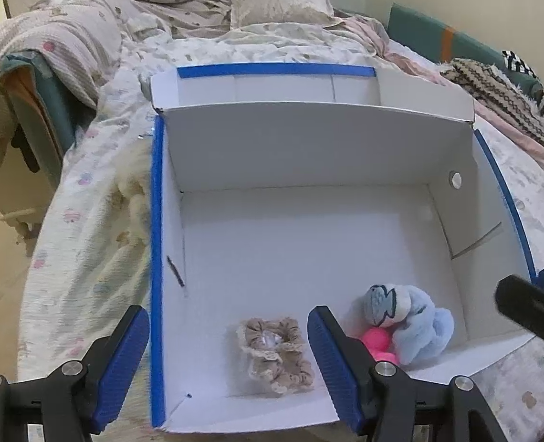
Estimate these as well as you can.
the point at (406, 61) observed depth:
92 centimeters
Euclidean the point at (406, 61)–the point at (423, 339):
107 centimeters
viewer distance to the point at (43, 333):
23 centimeters
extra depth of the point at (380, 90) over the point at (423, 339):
25 centimeters
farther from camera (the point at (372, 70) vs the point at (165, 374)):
the point at (372, 70)
